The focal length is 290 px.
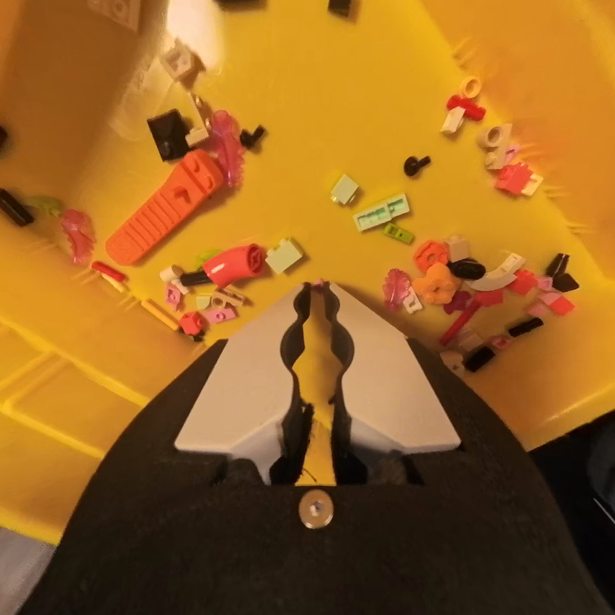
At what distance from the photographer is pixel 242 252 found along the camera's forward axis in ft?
0.441

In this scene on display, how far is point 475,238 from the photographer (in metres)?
0.139

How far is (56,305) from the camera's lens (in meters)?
0.137

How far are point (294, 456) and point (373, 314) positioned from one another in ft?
0.368

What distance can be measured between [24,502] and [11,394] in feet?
0.123

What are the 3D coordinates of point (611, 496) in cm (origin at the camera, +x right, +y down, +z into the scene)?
(37.1, 23.0, 32.5)

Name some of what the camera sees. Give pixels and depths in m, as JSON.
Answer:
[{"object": "yellow bin", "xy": [347, 84], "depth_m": 0.116}, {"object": "orange brick separator", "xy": [163, 210], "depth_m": 0.138}]

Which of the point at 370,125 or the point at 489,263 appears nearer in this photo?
the point at 370,125

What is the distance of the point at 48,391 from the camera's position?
11.4cm

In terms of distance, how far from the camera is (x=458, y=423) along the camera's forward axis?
6.7 centimetres

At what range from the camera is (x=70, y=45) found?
118mm

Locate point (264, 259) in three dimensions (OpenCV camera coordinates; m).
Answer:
(-0.022, -0.025, 0.150)

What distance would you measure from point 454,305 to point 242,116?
137 mm

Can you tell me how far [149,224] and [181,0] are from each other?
85mm

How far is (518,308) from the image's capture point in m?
0.154

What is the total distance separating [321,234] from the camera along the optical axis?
143 millimetres

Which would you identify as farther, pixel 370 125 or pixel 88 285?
pixel 88 285

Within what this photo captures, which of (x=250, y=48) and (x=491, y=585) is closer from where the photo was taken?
(x=491, y=585)
